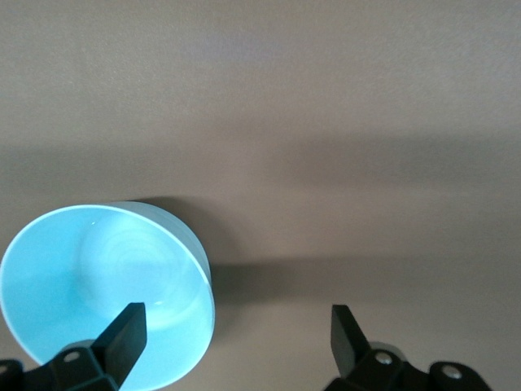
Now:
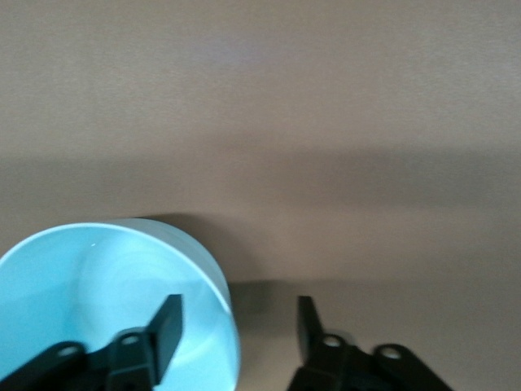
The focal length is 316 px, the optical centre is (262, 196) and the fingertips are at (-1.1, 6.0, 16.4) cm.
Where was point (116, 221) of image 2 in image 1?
[112, 203]
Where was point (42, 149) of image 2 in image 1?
[44, 143]
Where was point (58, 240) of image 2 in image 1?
[62, 220]
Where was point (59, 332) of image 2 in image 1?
[63, 301]
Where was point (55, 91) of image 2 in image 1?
[53, 92]
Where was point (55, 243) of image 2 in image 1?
[60, 223]
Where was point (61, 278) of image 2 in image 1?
[66, 253]
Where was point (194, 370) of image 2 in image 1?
[178, 332]
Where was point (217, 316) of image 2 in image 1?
[198, 289]
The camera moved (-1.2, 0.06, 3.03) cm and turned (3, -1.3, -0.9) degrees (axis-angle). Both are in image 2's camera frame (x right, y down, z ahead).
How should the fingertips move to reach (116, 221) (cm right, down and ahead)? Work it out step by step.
Same point in image 1: (112, 203)
Lens distortion: small
With the camera's turn undone = (112, 203) rotated by (-3, 1.3, 0.9) degrees = (120, 217)
Shift in x = 120 - 116 = 4 px, too small to triangulate
Depth ~ 16.2 cm
Right of the camera = (x - centre x) * depth / focal length = (116 - 262) * 16.2 / 316 = -7.5 cm
Down from the camera = (y - centre y) * depth / focal length = (221 - 196) * 16.2 / 316 = 1.3 cm
From the fingertips = (right, down, depth) - fingertips = (-7.5, 1.3, 16.2) - (-1.1, 6.0, 16.4) = (-6.4, -4.7, -0.2) cm
If I closed now, would that point be between the fingertips? no
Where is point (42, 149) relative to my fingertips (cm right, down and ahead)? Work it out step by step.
Same point in image 1: (44, 143)
Lens distortion: small
With the camera's turn undone = (44, 143) rotated by (-3, 1.3, 0.9) degrees = (57, 157)
Shift in x = 57 - 42 = 15 px
Pixels from centre = 57 - 262 = -205 px
Depth = (focal length * move right - pixels from centre * move ahead) / shift = (316 * (-1.2) - (-205) * 3.03) / 15 = (-379.2 - (-621.15)) / 15 = 241.95 / 15 = 16.1 cm
Right of the camera = (x - centre x) * depth / focal length = (42 - 262) * 16.1 / 316 = -11.2 cm
Down from the camera = (y - centre y) * depth / focal length = (149 - 196) * 16.1 / 316 = -2.4 cm
From the fingertips = (right, down, depth) - fingertips = (-11.2, -2.4, 16.1) - (-1.1, 6.0, 16.4) = (-10.1, -8.4, -0.3) cm
If I closed now, would that point be between the fingertips? no
